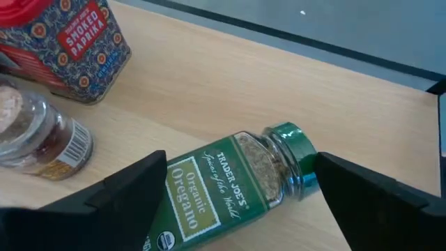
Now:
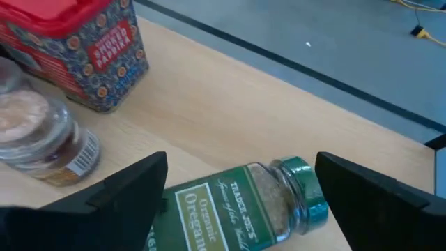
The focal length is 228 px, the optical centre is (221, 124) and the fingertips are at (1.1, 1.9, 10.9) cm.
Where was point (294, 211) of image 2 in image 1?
[287, 177]
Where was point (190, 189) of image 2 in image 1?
[176, 164]
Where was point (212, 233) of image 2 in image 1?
[201, 204]
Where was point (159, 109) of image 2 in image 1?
[147, 93]
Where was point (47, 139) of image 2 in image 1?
[29, 131]
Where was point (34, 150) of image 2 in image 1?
[18, 145]
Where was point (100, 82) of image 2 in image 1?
[79, 71]
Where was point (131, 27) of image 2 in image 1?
[102, 9]
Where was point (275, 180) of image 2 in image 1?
[265, 148]
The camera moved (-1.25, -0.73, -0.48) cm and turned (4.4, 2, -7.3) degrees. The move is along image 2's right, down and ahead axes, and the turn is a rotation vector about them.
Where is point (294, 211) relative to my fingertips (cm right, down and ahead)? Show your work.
Same point in image 1: (287, 177)
Lens distortion: small
Without the rotation = (287, 177) rotated by (-4.4, -2, 7.3) degrees = (271, 203)
Shift in x = 271 − 294 = -23 px
Pixels from centre = 271 − 221 = 50 px
Depth = (focal length × move right − pixels from centre × move ahead) / shift = (228 × (-1.25) − 50 × (-0.48)) / (-23) = (-285 − (-24)) / (-23) = -261 / (-23) = 11.3 cm
Right of the camera = (x − centre x) × depth / focal length = (294 − 221) × 11.3 / 228 = 3.6 cm
Down from the camera = (y − centre y) × depth / focal length = (211 − 124) × 11.3 / 228 = 4.3 cm
From the fingertips = (right, down, depth) − fingertips = (3.6, 4.3, 11.3) − (1.1, 1.9, 10.9) = (2.5, 2.4, 0.4) cm
Between the fingers? no
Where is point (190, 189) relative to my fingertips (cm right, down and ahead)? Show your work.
Same point in image 1: (176, 164)
Lens distortion: small
Without the rotation = (176, 164) rotated by (-4.4, -2, 7.3) degrees = (161, 176)
Shift in x = 161 − 190 = -29 px
Pixels from centre = 161 − 221 = -60 px
Depth = (focal length × move right − pixels from centre × move ahead) / shift = (228 × (-1.25) − (-60) × (-0.48)) / (-29) = (-285 − 28.8) / (-29) = -313.8 / (-29) = 10.8 cm
Right of the camera = (x − centre x) × depth / focal length = (190 − 221) × 10.8 / 228 = -1.5 cm
Down from the camera = (y − centre y) × depth / focal length = (189 − 124) × 10.8 / 228 = 3.1 cm
From the fingertips = (right, down, depth) − fingertips = (-1.5, 3.1, 10.8) − (1.1, 1.9, 10.9) = (-2.6, 1.2, -0.1) cm
Between the fingers? maybe
